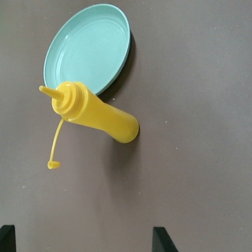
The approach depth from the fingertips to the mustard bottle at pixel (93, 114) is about 0.121 m.
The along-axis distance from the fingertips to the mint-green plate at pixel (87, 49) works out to 0.320 m.
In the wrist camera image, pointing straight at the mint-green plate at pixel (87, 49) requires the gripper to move up.
